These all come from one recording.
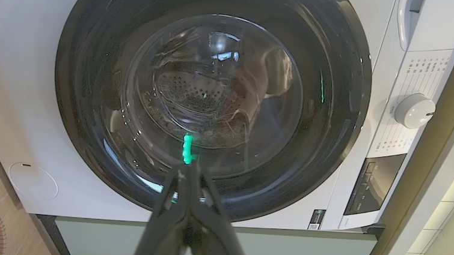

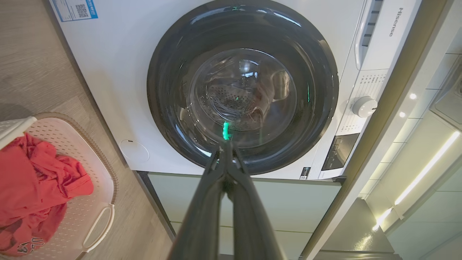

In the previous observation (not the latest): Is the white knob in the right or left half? right
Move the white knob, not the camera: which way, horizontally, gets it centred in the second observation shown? left
